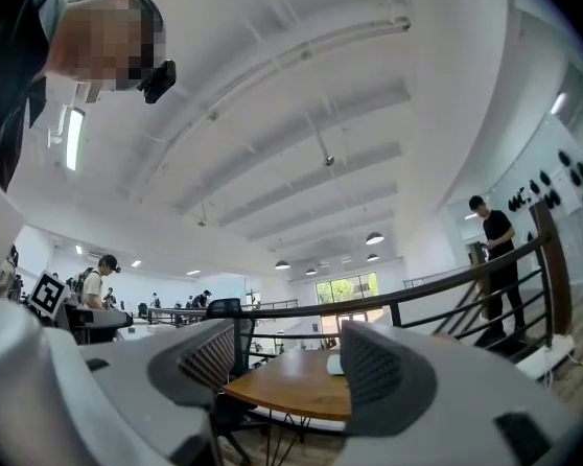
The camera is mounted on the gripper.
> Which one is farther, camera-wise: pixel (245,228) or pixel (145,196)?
Pixel (245,228)
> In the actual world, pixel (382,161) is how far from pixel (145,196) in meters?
5.55 m
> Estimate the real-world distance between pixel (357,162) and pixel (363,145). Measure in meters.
0.47 m
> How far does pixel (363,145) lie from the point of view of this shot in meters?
3.04 m
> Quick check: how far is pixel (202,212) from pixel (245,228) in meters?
1.77 m
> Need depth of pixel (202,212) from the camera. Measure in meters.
4.27 m
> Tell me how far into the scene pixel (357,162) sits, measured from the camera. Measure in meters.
3.47 m
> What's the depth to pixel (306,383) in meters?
0.49 m
